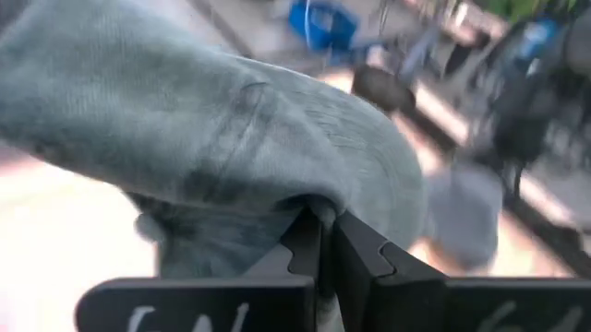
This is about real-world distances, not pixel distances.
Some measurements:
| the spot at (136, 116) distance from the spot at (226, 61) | 1.3 inches |
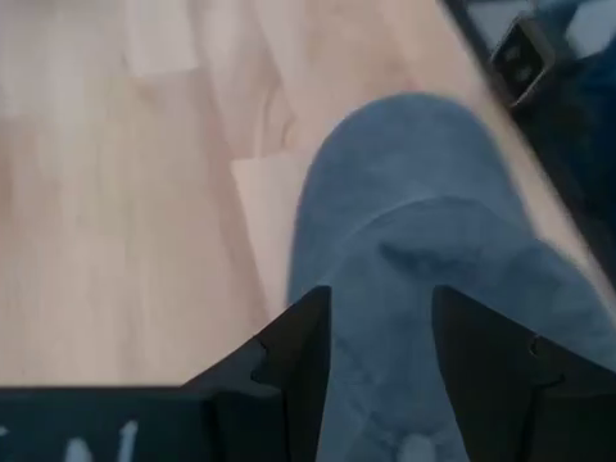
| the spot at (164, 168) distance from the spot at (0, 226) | 3.5 inches |
